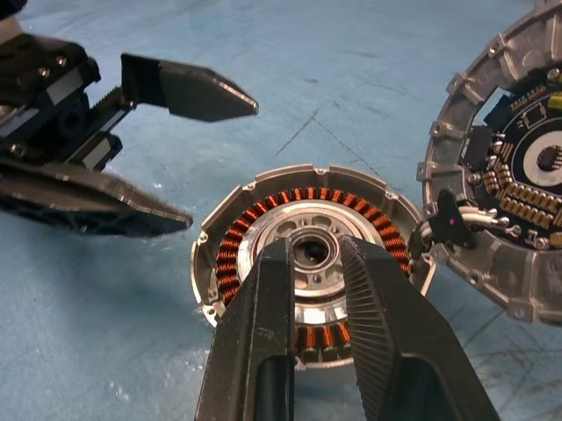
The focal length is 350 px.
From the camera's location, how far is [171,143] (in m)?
0.258

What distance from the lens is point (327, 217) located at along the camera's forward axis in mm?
148

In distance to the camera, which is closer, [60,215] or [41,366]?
[60,215]

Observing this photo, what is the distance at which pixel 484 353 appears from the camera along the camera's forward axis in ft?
0.458

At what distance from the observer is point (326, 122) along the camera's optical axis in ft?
0.841

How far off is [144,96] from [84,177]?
6.9 cm

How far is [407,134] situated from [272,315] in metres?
0.206

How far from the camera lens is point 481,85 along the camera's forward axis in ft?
0.393

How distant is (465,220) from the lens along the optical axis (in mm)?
119

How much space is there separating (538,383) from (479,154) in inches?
3.57

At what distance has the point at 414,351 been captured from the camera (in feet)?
0.194

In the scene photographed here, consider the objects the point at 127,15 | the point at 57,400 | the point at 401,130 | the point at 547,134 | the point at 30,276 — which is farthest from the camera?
the point at 127,15

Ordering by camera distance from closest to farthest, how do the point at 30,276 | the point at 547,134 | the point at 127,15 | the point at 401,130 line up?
the point at 547,134
the point at 30,276
the point at 401,130
the point at 127,15

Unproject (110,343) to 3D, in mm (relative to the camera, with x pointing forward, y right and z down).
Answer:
(161, -78, 62)

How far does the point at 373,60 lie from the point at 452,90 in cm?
21.1

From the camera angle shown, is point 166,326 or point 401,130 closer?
point 166,326

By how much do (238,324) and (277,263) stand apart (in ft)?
0.059

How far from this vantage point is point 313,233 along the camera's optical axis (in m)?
0.144

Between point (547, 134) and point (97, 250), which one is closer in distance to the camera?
point (547, 134)

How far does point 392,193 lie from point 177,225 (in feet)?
0.298

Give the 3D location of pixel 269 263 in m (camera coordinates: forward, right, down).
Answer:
(0.079, -0.002, 0.012)

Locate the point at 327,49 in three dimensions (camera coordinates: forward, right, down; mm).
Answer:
(342, 49, -160)

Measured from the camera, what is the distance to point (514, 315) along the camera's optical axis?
0.102 metres
